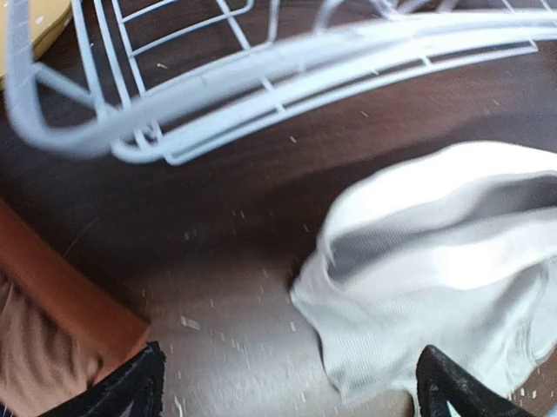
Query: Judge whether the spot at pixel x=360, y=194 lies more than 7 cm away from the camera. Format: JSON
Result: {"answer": true}
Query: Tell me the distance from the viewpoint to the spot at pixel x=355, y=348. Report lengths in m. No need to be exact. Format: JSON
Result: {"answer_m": 0.17}
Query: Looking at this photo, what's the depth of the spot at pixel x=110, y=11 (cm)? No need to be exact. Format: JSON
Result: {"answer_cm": 15}
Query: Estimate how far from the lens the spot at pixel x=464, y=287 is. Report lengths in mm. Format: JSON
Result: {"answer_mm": 180}
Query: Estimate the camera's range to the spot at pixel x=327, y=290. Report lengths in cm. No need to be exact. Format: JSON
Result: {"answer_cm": 16}
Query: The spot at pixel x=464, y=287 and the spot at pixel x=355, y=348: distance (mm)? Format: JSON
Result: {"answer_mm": 91}
